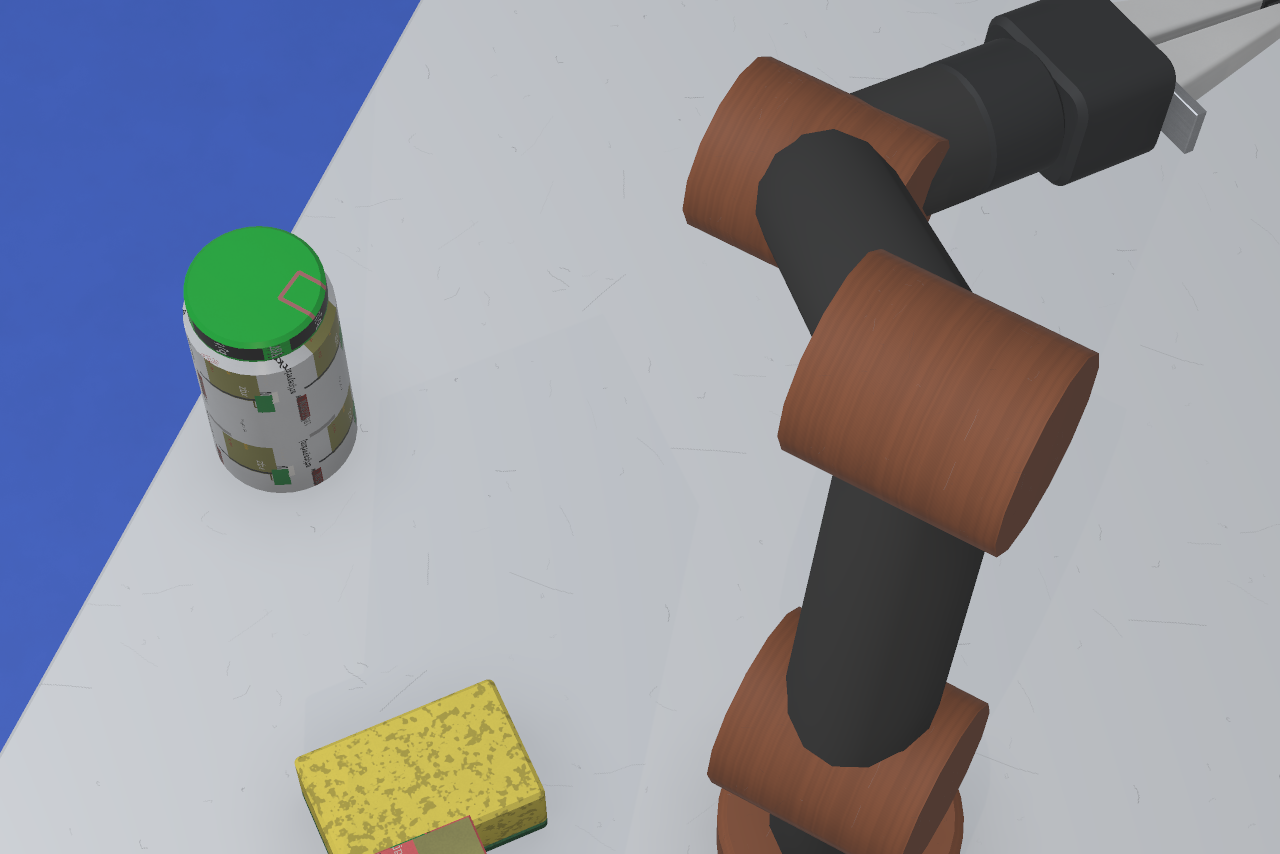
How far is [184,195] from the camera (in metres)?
2.707

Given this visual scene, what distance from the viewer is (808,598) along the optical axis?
1285 millimetres

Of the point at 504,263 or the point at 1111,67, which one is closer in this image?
the point at 1111,67

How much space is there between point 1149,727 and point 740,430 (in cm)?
23.0

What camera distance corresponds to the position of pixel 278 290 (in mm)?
1438

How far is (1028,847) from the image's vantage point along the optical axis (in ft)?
4.791

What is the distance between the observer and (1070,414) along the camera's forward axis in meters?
1.191

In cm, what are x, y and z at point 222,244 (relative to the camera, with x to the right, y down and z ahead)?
(-17.7, -7.8, 144.9)

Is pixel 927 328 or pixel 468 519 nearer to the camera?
pixel 927 328

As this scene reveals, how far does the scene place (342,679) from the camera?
150.1 centimetres

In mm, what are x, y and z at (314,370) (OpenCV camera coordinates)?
(-139, -24, 1458)

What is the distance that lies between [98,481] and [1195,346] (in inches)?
47.84

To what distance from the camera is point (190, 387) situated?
2625 millimetres

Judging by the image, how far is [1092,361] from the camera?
1.180m

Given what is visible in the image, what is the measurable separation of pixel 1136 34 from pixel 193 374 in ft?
4.192

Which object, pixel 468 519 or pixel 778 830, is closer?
pixel 778 830

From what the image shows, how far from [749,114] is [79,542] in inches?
49.68
